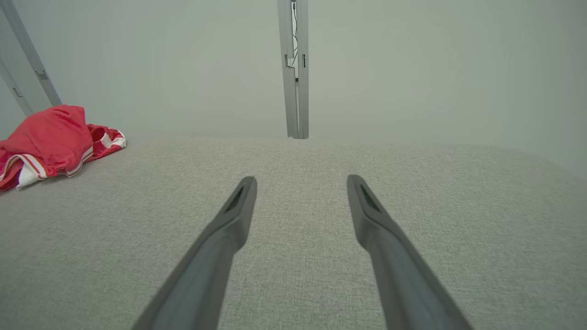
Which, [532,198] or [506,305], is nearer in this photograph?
[506,305]

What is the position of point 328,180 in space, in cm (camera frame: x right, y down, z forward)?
(5.0, 2.4, 32.1)

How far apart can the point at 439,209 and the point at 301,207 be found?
0.165 meters

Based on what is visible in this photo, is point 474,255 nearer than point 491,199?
Yes

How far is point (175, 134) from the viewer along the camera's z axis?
34.86 inches

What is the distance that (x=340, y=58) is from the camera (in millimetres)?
642

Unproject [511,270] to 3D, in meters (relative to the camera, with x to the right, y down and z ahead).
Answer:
(0.199, 0.098, 0.198)

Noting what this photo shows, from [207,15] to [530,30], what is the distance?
852 millimetres

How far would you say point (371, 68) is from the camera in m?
0.639

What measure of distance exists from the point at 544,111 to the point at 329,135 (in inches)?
23.80

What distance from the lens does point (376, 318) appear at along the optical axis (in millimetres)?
173

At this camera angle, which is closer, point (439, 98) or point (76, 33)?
point (439, 98)

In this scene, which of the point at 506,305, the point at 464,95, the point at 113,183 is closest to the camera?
the point at 506,305

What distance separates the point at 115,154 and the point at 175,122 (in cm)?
44.7

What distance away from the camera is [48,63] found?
0.828 metres

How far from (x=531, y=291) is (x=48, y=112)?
0.739 metres

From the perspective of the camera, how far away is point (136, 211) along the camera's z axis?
0.285 m

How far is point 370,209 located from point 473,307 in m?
0.176

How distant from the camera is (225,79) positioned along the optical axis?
73.4 cm

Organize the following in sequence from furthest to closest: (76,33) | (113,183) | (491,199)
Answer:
1. (76,33)
2. (113,183)
3. (491,199)

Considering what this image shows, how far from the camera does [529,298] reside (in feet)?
0.578

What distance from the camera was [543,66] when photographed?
0.553 m

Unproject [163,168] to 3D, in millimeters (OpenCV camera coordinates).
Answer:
(-216, 8, 376)
